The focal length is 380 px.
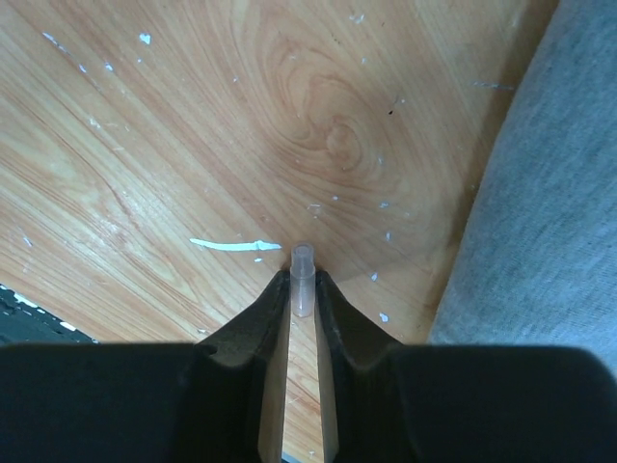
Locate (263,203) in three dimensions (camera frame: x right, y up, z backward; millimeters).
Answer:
(-14, 9, -128)

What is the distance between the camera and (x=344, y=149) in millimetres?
113

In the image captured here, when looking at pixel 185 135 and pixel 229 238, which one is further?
pixel 229 238

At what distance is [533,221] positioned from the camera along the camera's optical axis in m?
0.09

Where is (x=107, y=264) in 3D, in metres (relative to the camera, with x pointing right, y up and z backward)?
(-0.082, -0.015, -0.154)

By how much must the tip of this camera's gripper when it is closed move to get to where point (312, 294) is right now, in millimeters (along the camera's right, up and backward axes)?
(9, -7, -3)

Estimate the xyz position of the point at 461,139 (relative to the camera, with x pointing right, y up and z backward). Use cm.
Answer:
(4.5, 2.6, -10.7)

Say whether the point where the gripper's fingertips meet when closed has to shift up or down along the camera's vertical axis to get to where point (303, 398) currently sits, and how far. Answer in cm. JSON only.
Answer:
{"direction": "down", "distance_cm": 7.8}

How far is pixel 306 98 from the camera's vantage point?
0.10 metres

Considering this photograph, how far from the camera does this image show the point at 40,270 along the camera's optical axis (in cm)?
16.0

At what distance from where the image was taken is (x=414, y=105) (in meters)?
0.10

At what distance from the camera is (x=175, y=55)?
99 millimetres

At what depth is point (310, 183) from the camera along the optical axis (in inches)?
4.77

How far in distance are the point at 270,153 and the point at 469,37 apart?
6.1 centimetres

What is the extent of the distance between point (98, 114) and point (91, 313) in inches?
4.28

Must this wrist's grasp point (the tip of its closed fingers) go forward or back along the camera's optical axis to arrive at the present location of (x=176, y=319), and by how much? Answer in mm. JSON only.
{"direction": "forward", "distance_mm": 26}

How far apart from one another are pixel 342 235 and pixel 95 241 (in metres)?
0.10

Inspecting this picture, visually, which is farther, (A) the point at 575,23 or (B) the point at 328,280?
(B) the point at 328,280

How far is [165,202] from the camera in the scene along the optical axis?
13.1cm

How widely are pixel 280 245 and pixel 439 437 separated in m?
0.11

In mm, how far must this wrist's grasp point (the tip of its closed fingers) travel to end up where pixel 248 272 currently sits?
17

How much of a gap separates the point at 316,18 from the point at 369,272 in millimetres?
90

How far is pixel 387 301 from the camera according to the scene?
155 mm

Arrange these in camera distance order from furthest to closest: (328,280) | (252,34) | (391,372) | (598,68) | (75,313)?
(75,313)
(328,280)
(252,34)
(598,68)
(391,372)

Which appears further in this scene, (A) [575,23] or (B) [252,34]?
(B) [252,34]

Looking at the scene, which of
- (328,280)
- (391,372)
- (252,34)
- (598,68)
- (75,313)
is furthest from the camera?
(75,313)

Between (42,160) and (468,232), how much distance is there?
0.456 feet
